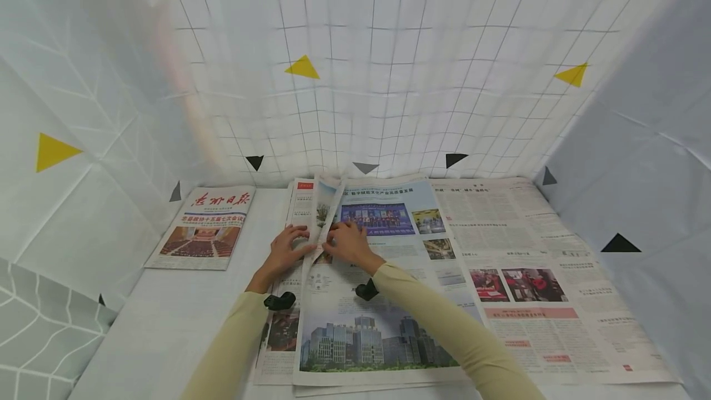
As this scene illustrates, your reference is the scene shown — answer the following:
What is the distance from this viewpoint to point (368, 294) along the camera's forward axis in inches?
19.40

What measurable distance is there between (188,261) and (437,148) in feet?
2.311

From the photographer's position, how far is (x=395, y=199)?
74.0cm

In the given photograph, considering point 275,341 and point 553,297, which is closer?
point 275,341

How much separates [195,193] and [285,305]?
1.553ft

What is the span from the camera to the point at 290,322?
50.6cm

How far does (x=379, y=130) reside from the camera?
26.23 inches

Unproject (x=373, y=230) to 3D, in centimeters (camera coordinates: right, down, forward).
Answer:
(6.5, 8.0, 66.4)

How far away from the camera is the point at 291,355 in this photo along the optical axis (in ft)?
1.517

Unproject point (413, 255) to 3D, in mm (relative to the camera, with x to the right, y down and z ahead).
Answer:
(151, 136, 606)

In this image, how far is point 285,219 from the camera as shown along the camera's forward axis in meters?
0.689

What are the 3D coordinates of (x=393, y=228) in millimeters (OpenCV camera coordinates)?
(116, 74, 670)

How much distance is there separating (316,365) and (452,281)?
317mm

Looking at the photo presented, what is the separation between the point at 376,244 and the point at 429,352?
0.254 metres

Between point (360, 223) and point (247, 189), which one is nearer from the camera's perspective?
point (360, 223)

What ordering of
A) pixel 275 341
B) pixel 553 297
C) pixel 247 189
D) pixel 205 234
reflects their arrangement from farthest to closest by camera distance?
pixel 247 189, pixel 205 234, pixel 553 297, pixel 275 341

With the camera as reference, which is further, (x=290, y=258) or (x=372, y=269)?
(x=290, y=258)

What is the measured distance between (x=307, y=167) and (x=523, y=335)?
666mm

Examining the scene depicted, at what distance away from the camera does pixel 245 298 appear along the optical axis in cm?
43.4

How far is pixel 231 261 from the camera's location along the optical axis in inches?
23.47

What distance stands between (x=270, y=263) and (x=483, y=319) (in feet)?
1.377

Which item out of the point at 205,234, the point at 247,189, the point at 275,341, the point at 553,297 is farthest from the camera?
the point at 247,189

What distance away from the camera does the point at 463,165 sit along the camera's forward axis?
784 mm
